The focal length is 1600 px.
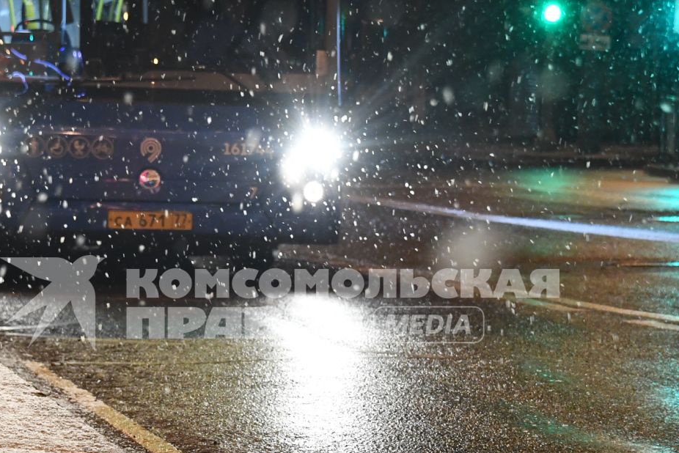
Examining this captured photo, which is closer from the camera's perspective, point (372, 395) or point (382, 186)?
point (372, 395)

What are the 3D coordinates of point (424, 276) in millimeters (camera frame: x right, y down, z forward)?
(669, 395, 12570)

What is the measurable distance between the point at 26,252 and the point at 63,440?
5953 millimetres

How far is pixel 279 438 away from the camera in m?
6.34

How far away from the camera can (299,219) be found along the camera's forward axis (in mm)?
11787

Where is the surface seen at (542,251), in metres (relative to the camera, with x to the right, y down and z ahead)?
(1.87, 0.24, 14.84)

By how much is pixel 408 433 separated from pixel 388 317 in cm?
364

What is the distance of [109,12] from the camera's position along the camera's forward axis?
1151 cm

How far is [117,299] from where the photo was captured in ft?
35.7

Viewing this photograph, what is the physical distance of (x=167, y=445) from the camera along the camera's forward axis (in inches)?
240

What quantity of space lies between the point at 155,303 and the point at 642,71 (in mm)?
43814

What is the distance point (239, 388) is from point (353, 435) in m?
1.14

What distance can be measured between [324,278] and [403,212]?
7224 mm

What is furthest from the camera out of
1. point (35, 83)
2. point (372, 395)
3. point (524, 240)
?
point (524, 240)

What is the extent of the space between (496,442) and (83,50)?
5993 mm

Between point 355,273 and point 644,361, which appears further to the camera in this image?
point 355,273

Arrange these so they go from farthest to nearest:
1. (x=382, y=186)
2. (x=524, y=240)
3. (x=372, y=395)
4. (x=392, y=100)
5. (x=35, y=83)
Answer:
(x=392, y=100), (x=382, y=186), (x=524, y=240), (x=35, y=83), (x=372, y=395)

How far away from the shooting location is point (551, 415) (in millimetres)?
6977

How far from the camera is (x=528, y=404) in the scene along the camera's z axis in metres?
7.21

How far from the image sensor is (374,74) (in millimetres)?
64917

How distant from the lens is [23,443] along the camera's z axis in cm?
577

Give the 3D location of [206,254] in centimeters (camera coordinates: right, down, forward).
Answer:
(-104, 22, 1247)

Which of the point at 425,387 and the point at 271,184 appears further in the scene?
the point at 271,184
